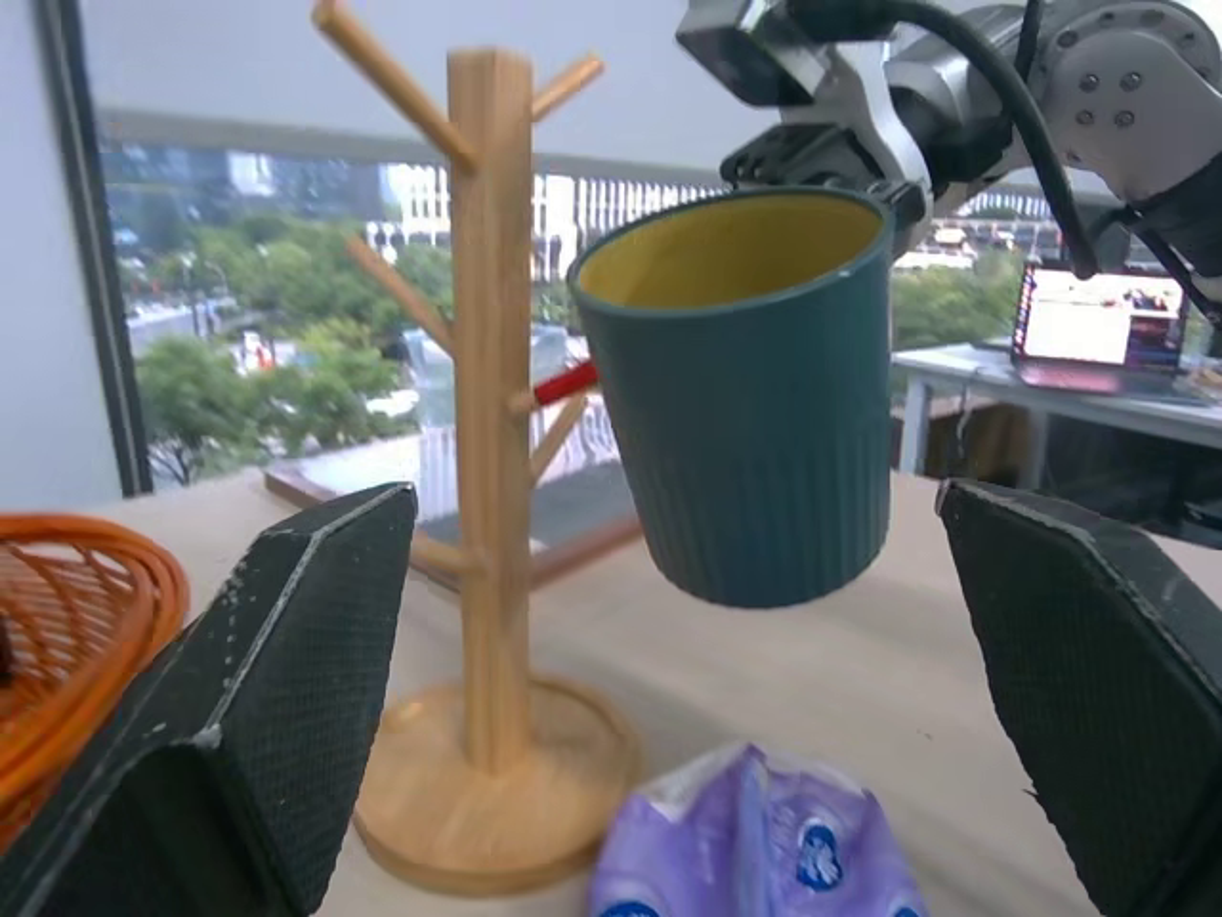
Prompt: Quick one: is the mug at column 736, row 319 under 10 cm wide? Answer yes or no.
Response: yes

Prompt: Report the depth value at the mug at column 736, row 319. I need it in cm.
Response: 17.3

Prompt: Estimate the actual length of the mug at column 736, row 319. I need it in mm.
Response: 123

